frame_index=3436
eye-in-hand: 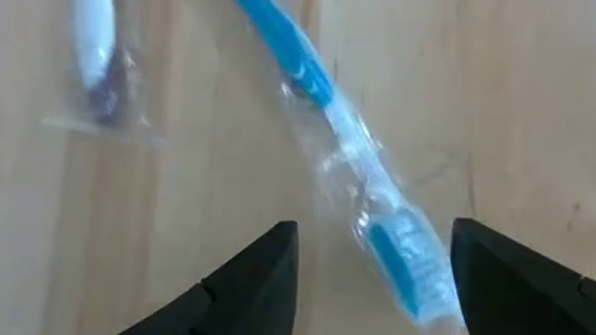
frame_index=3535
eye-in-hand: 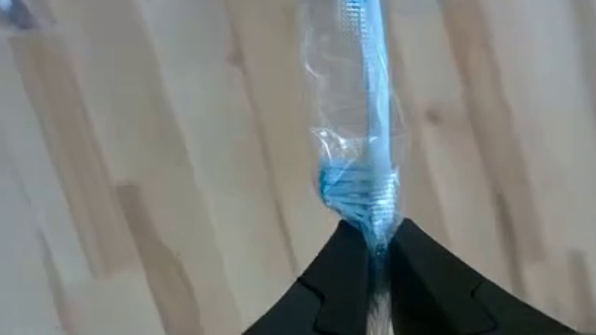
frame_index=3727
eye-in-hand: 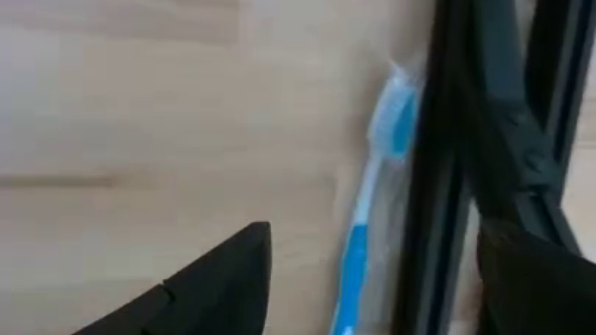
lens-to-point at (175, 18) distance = 17 centimeters
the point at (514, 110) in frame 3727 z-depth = 16 centimeters
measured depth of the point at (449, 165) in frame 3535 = 28 centimeters
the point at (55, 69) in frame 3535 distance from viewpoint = 27 centimeters
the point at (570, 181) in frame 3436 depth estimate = 14 centimeters
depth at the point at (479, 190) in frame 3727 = 17 centimeters
